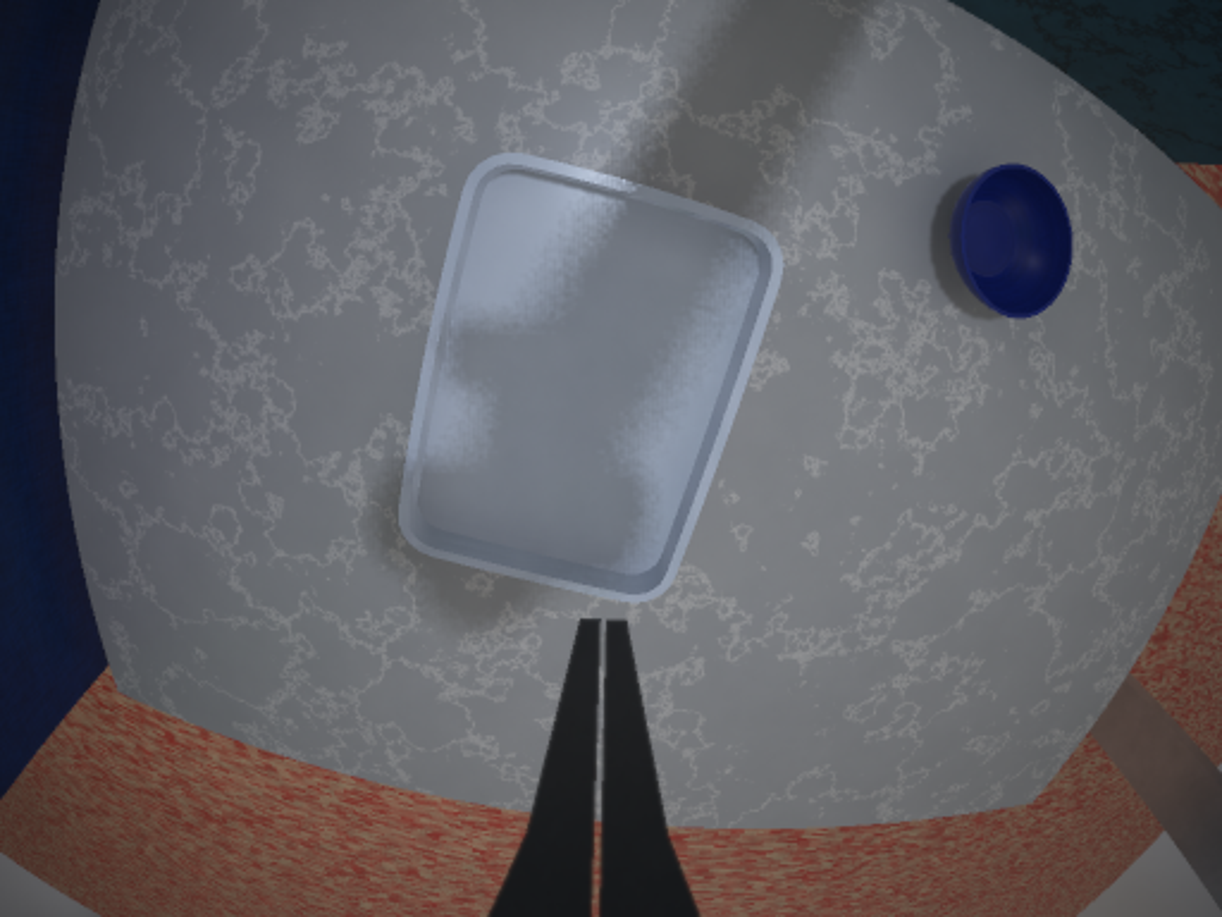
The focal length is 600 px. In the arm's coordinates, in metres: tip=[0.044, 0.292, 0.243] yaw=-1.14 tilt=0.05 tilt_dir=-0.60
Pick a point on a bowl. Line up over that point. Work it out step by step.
Bowl: pixel (1013, 239)
Where the gripper would land: (591, 344)
Gap right in the image ≈ 0.307 m
Gap up in the image ≈ 0.100 m
Image right, in the arm's axes = (cos(yaw), sin(yaw)) = (cos(-1.14), sin(-1.14)) = (0.418, -0.909)
Image up, in the arm's axes = (-sin(yaw), cos(yaw)) = (0.909, 0.418)
Move = gap right × image right + gap up × image up = 0.307 × (0.418, -0.909) + 0.100 × (0.909, 0.418) = (0.219, -0.237) m
Target = tip + move = (0.044, 0.292) + (0.219, -0.237) = (0.263, 0.055) m
Distance to move = √(0.219² + (-0.237)²) = 0.323 m
Lined up to begin with (within 0.02 m)? 0.323 ≥ 0.02, so no
